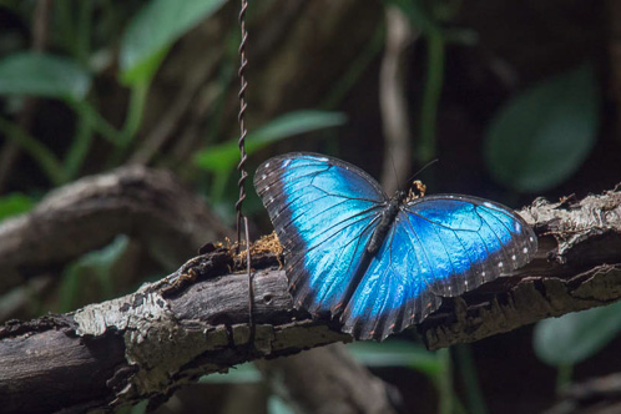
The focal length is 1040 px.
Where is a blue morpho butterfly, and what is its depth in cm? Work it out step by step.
Pixel: (383, 243)
Opposite edges: (271, 218), (525, 263)
Apparent size = √((525 - 271)² + (263 - 218)²) = 258 px
Physical size ≈ 9.1 cm
Distance from the camera = focal length × physical size / apparent size = 1040 × 9.1 / 258 = 36.7 cm
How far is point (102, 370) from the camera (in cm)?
34.4
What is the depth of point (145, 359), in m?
0.343
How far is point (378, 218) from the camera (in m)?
0.388
